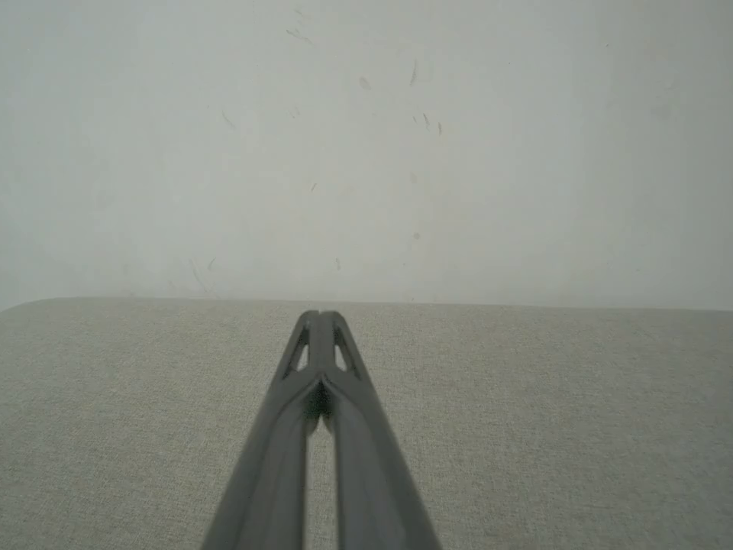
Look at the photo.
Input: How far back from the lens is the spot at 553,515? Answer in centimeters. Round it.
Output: about 22 cm
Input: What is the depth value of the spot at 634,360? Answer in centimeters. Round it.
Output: about 36 cm
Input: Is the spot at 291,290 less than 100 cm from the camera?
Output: yes
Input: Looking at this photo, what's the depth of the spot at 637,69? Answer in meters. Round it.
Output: about 0.45 m
